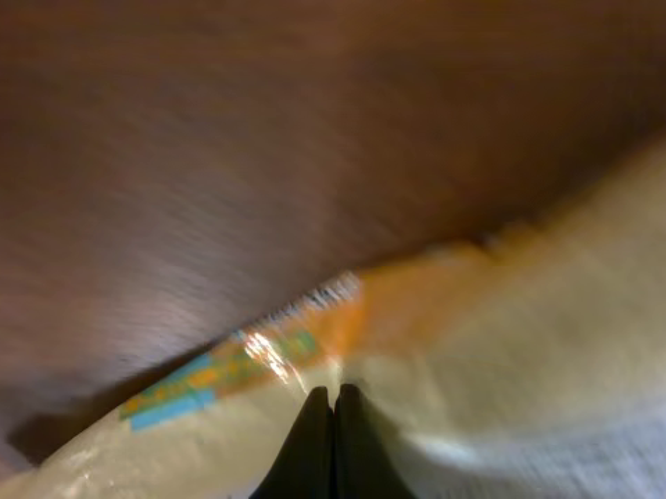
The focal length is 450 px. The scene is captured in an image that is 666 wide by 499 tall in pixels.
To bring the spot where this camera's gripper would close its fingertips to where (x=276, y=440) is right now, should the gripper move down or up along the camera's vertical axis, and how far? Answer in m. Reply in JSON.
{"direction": "down", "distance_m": 0.019}

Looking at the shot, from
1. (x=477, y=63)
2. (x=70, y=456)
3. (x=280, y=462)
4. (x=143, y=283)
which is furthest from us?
(x=70, y=456)

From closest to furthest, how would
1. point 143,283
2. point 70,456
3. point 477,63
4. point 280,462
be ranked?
point 280,462 < point 477,63 < point 143,283 < point 70,456

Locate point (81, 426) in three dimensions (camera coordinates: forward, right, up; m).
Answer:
(0.135, -0.076, -0.053)

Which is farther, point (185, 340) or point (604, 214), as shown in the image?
point (185, 340)

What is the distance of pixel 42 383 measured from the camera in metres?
0.131

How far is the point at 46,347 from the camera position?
0.126 meters

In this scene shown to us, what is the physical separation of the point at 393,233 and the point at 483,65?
37mm

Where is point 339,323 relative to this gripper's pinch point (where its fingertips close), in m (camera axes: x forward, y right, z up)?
(0.013, 0.001, 0.016)

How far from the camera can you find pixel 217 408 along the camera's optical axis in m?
0.124

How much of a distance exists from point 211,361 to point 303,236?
0.044m

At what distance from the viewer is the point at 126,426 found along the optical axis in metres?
0.131

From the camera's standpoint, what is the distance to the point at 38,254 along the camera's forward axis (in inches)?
4.52

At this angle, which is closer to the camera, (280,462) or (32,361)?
(280,462)

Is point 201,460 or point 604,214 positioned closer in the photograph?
point 604,214

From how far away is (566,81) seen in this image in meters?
0.082

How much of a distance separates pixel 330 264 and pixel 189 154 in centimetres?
3.9

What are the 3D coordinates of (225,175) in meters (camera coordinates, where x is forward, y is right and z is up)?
(0.099, -0.024, 0.016)

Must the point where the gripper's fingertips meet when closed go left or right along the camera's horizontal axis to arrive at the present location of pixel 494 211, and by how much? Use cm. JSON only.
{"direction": "right", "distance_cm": 3.3}

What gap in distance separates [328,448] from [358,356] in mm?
43

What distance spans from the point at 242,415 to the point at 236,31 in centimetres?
9.5

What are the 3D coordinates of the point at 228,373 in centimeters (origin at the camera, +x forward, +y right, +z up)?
(11.9, -2.8, -3.3)

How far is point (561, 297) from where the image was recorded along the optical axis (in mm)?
97

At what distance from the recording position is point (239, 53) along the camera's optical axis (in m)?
0.089

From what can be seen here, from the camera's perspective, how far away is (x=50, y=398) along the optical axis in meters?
0.133

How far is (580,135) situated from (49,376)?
0.488 ft

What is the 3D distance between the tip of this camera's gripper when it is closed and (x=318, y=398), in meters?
0.013
